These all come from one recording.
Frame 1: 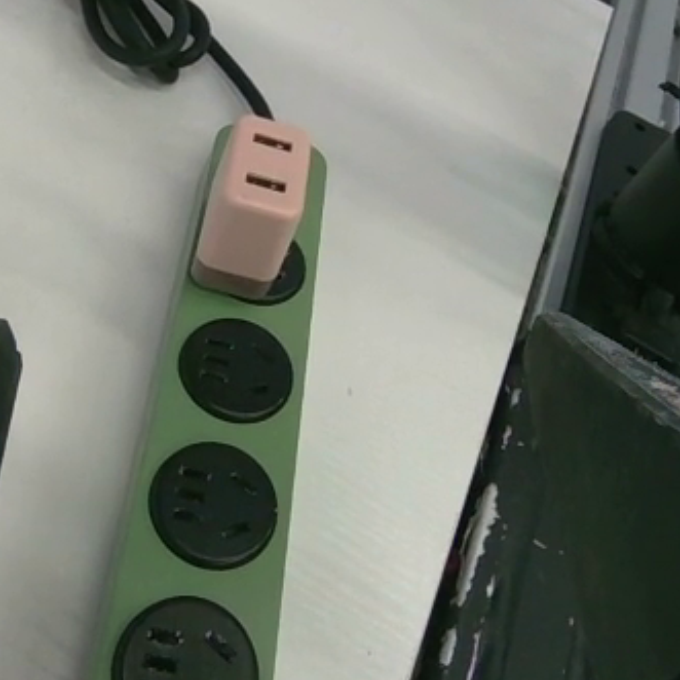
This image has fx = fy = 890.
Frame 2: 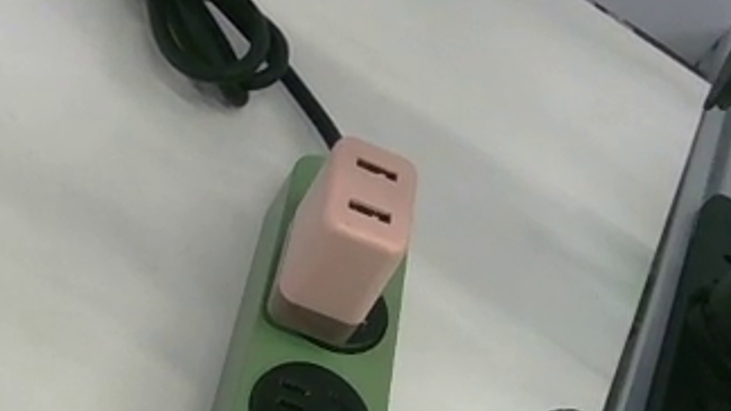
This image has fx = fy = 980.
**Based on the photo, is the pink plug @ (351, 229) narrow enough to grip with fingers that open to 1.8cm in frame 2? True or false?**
false

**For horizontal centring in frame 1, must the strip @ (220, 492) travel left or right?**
right

